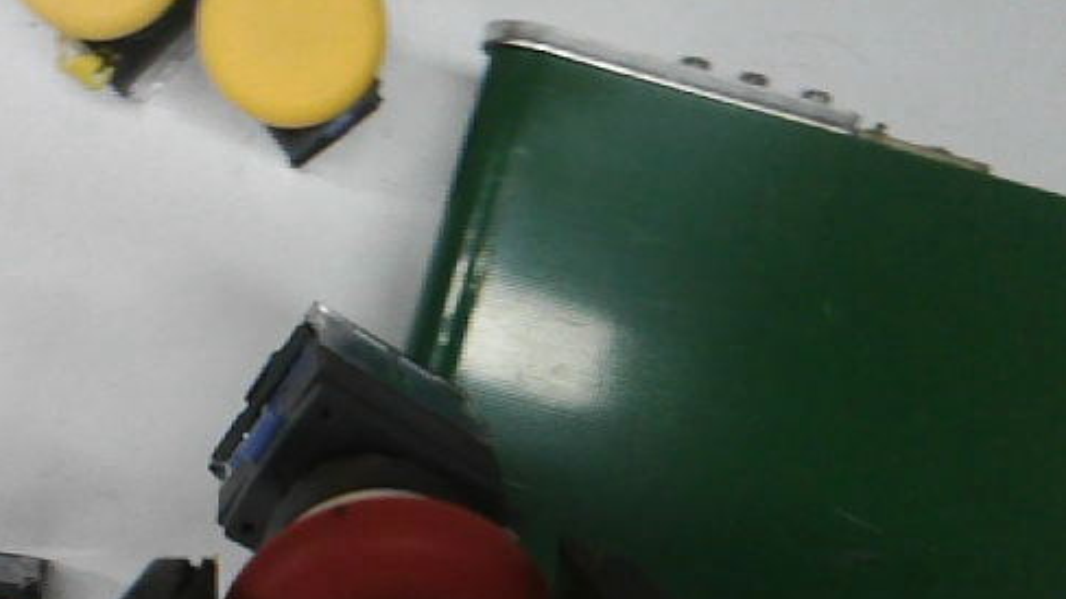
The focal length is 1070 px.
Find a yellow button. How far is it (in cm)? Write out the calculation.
Pixel: (289, 22)
Edges: (199, 29), (385, 29)
Size in the image = 385 - 199 = 186 px
True size ≈ 3.8 cm
Distance = focal length · true size / size in the image = 1070 · 3.8 / 186 = 21.9 cm
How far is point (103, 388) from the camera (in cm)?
30.0
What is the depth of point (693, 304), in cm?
23.6
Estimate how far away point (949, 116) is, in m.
0.304
